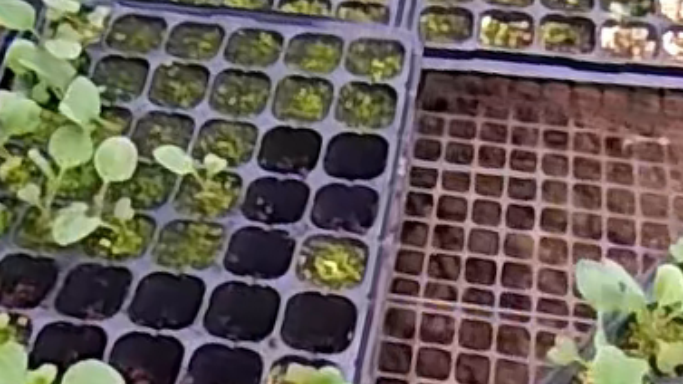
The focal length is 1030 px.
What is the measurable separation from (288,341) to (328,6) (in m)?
0.275

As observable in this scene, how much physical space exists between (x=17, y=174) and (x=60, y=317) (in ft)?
0.362

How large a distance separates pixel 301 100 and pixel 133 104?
0.367ft

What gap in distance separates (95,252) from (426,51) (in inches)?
10.39

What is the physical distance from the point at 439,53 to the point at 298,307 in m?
0.228

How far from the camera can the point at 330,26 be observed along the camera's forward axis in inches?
28.48

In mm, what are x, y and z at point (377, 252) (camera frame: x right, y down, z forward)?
(21, 34, 603)

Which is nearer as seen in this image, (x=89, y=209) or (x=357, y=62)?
(x=89, y=209)

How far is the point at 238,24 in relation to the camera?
72.8 cm

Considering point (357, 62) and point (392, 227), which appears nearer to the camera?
point (392, 227)

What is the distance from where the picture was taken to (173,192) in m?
0.639

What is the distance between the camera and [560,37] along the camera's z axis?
2.362 ft

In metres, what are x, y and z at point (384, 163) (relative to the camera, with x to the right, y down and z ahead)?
(0.027, -0.018, 0.648)

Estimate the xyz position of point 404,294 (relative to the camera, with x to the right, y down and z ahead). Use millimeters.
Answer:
(38, 61, 633)

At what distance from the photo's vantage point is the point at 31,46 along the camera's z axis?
65.9cm

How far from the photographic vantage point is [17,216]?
2.056ft

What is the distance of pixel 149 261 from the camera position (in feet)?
1.968

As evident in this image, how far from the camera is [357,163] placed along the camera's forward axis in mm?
653

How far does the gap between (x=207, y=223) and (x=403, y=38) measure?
0.198m

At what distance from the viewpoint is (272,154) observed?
66.1 centimetres
